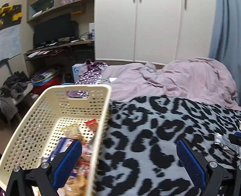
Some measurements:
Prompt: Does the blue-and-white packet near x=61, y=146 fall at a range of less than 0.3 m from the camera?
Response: yes

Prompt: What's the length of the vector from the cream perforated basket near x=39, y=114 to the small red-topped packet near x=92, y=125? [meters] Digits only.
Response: 0.148

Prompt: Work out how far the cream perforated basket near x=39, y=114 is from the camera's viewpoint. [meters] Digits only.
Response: 0.250

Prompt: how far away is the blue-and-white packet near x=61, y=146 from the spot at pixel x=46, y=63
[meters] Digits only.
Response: 2.448

